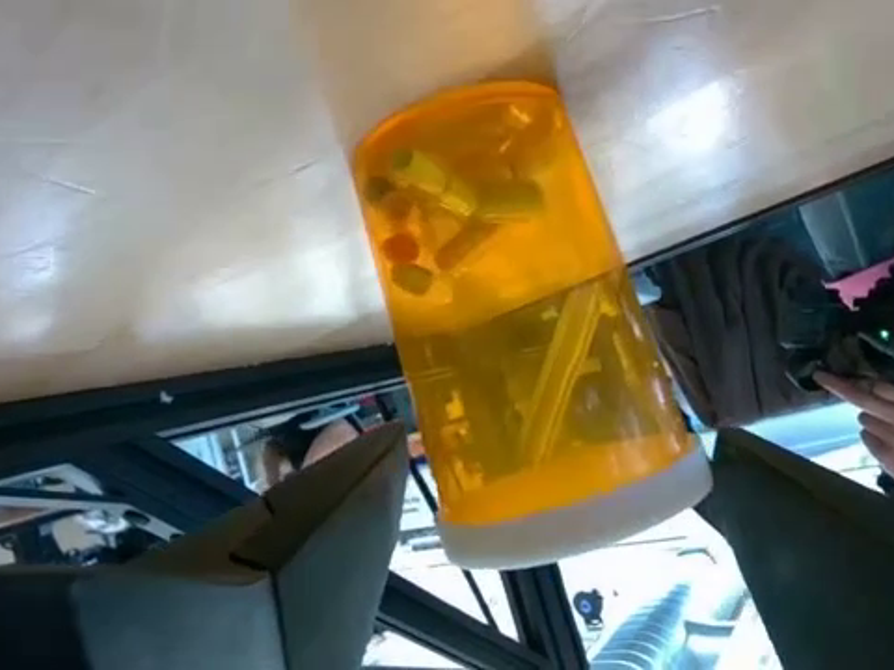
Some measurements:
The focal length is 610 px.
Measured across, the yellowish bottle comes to 3.7 cm.
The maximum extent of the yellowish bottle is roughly 6.6 cm.
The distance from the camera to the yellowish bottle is 8.2 cm.
